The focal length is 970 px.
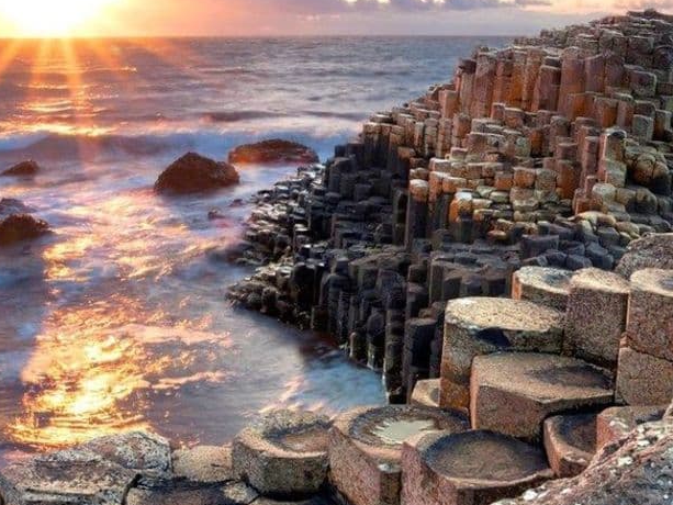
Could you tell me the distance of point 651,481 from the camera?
8.80 ft

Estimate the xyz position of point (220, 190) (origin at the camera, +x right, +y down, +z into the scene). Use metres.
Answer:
(-2.98, -1.60, 25.24)

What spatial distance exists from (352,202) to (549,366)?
11.5m

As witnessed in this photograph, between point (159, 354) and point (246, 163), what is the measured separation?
18822 millimetres

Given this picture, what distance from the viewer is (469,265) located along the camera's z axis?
10.7 metres

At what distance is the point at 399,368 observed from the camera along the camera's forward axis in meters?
11.0

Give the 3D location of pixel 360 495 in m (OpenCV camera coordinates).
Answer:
(0.14, 1.43, 5.74)

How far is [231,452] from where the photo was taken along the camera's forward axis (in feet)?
22.7

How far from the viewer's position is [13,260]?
18724 mm

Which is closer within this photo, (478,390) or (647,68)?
(478,390)

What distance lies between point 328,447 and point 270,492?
49cm

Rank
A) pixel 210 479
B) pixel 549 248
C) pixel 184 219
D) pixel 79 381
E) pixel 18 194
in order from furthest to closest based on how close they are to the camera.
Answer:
pixel 18 194 → pixel 184 219 → pixel 79 381 → pixel 549 248 → pixel 210 479

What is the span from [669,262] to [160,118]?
4438cm

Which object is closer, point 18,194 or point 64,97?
point 18,194

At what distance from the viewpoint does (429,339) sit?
958cm

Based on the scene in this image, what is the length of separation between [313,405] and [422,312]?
172 centimetres

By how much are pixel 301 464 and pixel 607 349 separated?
2048 mm

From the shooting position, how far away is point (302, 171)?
83.0ft

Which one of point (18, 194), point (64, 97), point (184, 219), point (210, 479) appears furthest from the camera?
point (64, 97)

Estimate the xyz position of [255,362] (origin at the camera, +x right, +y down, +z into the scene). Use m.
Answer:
(-1.04, 1.42, 12.64)

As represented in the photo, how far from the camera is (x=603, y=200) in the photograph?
38.0 feet

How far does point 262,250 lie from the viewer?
18469mm

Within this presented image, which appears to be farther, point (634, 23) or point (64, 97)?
point (64, 97)
